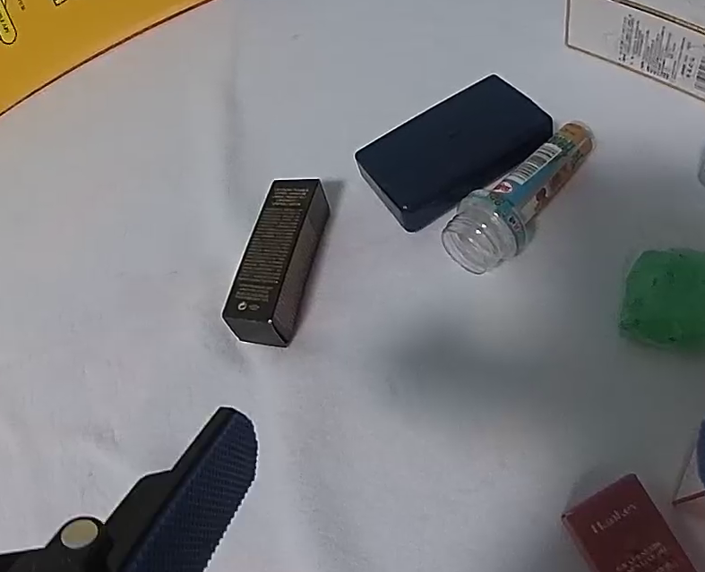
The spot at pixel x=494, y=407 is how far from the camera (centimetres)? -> 20.9 cm
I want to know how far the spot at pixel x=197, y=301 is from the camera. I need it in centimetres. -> 27.2 cm
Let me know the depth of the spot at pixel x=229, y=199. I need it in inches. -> 11.8 in
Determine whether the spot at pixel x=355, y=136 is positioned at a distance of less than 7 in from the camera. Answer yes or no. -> No
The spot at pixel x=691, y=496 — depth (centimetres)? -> 16.7 cm
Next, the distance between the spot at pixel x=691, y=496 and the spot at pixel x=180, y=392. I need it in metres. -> 0.224 m
